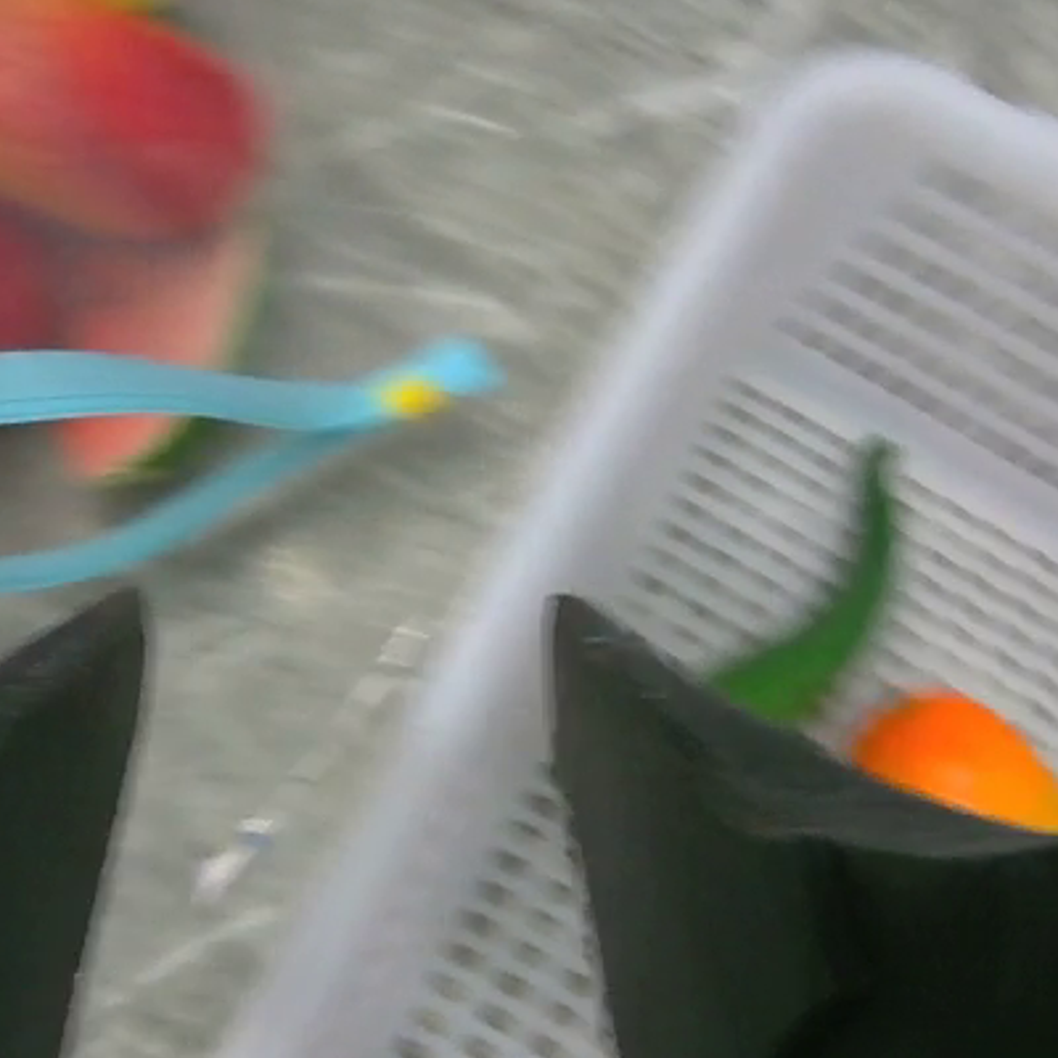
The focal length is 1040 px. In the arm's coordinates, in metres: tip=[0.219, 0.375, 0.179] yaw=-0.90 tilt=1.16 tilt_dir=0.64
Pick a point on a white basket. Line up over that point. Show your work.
White basket: at (921, 265)
Going straight down, the gripper lands at: (329, 711)
Offset right in the image ≈ 0.169 m
Offset up in the image ≈ 0.123 m
Image right, in the arm's axes = (cos(yaw), sin(yaw)) = (cos(-0.90), sin(-0.90)) = (0.622, -0.783)
Image up, in the arm's axes = (-sin(yaw), cos(yaw)) = (0.783, 0.622)
Move = offset right × image right + offset up × image up = 0.169 × (0.622, -0.783) + 0.123 × (0.783, 0.622) = (0.201, -0.056) m
New position = tip + move = (0.219, 0.375) + (0.201, -0.056) = (0.420, 0.319) m
Length of the move = √(0.201² + (-0.056)²) = 0.209 m
Lined up to begin with (within 0.02 m)? 0.209 ≥ 0.02, so no
